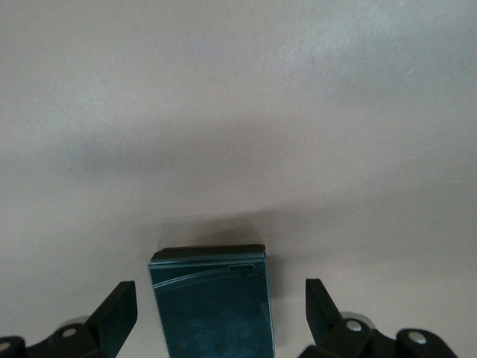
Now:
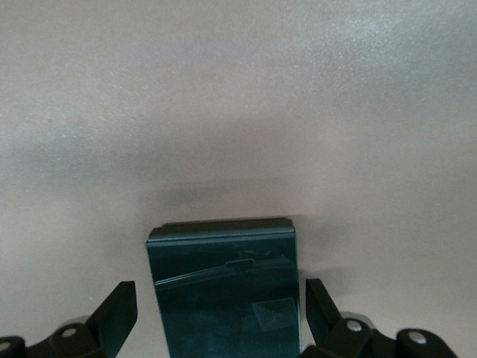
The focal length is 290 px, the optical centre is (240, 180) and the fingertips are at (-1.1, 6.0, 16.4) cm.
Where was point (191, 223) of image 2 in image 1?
[184, 247]
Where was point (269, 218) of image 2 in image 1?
[247, 244]
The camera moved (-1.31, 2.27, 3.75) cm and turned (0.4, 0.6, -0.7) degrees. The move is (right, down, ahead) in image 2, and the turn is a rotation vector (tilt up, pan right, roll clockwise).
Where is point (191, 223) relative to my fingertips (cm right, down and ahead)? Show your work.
Match in image 1: (184, 247)
Lens distortion: small
Without the rotation = (184, 247) rotated by (-0.4, -0.6, 0.7) degrees = (180, 249)
Parallax in y = 249 - 223 = 26 px
Pixels from centre = 249 - 180 = 69 px
Depth = (focal length * move down - pixels from centre * move ahead) / parallax = (290 * 2.27 - 69 * 3.75) / 26 = (658.3 - 258.75) / 26 = 399.55 / 26 = 15.4 cm
Right of the camera = (x - centre x) * depth / focal length = (191 - 240) * 15.4 / 290 = -2.6 cm
Down from the camera = (y - centre y) * depth / focal length = (223 - 180) * 15.4 / 290 = 2.3 cm
Offset = (right, down, depth) - fingertips = (-2.6, 2.3, 15.4) - (-1.1, 6.0, 16.4) = (-1.5, -3.7, -1.0) cm
Would closing now pinch that exact spot? no
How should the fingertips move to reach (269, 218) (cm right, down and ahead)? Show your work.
Match in image 1: (247, 244)
Lens distortion: small
Without the rotation = (247, 244) rotated by (-0.4, -0.6, 0.7) degrees = (243, 246)
Parallax in y = 246 - 218 = 28 px
Pixels from centre = 246 - 180 = 66 px
Depth = (focal length * move down - pixels from centre * move ahead) / parallax = (290 * 2.27 - 66 * 3.75) / 28 = (658.3 - 247.5) / 28 = 410.8 / 28 = 14.7 cm
Right of the camera = (x - centre x) * depth / focal length = (269 - 240) * 14.7 / 290 = 1.5 cm
Down from the camera = (y - centre y) * depth / focal length = (218 - 180) * 14.7 / 290 = 1.9 cm
Offset = (right, down, depth) - fingertips = (1.5, 1.9, 14.7) - (-1.1, 6.0, 16.4) = (2.6, -4.1, -1.7) cm
Would closing now pinch that exact spot? no
